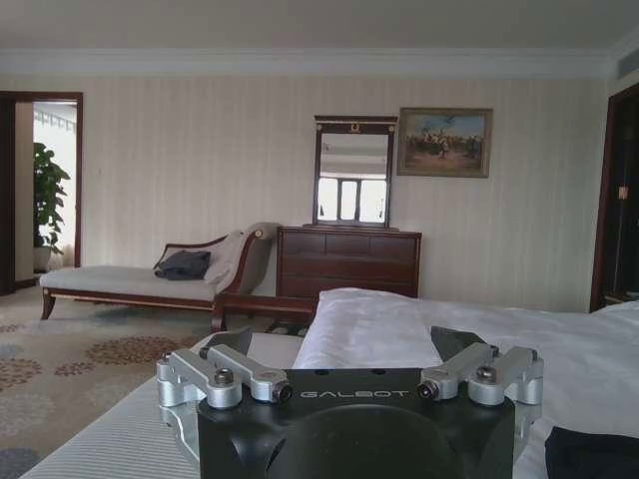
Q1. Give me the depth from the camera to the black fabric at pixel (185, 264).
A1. 327.2 centimeters.

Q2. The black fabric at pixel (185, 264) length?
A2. 44.1 centimeters.

